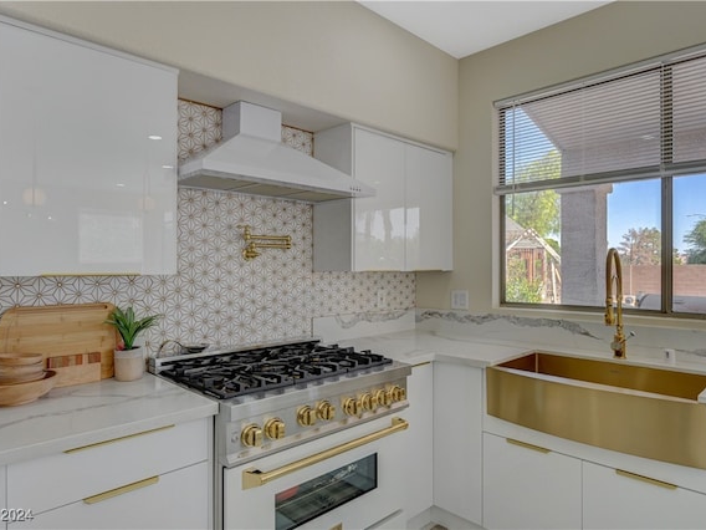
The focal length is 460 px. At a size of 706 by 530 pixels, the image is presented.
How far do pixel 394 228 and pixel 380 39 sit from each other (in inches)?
40.5

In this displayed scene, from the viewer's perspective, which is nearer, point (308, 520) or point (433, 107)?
point (308, 520)

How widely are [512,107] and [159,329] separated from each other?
7.80ft

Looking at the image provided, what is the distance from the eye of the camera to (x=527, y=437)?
205cm

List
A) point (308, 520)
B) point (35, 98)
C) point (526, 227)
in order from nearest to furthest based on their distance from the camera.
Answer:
point (35, 98) → point (308, 520) → point (526, 227)

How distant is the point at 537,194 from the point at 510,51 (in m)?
0.89

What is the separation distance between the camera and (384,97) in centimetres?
252

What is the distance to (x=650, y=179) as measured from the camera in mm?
2339

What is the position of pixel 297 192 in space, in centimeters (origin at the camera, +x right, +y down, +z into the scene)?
(-27, -35, 223)

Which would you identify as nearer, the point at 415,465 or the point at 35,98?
the point at 35,98

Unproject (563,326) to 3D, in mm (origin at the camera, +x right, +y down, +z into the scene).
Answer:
(1168, 341, 2548)

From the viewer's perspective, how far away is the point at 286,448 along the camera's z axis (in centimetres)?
169

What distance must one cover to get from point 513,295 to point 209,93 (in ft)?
6.78

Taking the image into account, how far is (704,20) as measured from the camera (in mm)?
2116

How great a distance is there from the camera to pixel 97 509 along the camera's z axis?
4.28 ft

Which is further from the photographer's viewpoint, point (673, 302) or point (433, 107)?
point (433, 107)

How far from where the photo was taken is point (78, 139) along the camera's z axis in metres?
1.52

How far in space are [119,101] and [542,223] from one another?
2270 mm

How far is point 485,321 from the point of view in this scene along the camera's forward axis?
288 cm

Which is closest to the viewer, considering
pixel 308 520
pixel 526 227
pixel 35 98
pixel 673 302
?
pixel 35 98

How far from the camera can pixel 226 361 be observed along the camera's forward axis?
2037 mm

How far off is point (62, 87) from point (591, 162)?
247 cm

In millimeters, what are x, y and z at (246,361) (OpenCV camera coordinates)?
(-469, 426, 2057)
